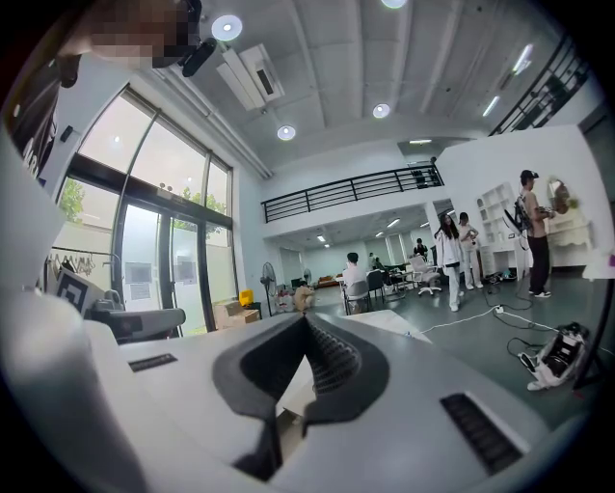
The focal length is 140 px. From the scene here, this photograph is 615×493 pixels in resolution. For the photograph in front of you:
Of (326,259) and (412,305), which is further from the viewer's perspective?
(326,259)

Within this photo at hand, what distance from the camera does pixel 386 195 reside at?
3838 mm

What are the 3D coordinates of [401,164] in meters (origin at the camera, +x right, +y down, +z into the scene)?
(3.127, -2.716, 3.952)

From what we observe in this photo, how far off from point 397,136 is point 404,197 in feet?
8.019

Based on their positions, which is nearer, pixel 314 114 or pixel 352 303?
pixel 352 303

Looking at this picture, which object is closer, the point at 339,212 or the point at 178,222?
the point at 178,222

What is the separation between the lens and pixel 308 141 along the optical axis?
184.36 inches

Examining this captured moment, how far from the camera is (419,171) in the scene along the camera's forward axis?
3.870 metres

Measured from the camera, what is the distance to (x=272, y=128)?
161.31 inches

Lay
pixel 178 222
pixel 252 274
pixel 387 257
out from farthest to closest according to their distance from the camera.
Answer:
pixel 387 257
pixel 252 274
pixel 178 222

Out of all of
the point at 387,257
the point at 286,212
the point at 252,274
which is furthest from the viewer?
the point at 387,257

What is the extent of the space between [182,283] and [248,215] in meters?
2.464

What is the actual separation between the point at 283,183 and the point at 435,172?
17.491ft

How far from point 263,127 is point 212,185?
2738 millimetres

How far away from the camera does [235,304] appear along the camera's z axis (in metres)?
2.629

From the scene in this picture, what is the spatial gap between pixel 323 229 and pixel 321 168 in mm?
2130

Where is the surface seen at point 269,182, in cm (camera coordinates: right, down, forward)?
(-141.1, -234.8, 503.1)

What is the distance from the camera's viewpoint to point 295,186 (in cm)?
474.0

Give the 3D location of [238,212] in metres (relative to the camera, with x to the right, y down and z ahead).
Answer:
(-1.797, -0.874, 3.540)

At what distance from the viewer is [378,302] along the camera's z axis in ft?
10.470

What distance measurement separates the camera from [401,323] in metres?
0.667

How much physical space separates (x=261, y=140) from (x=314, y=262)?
6.156 m

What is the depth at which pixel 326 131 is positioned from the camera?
4.532 m
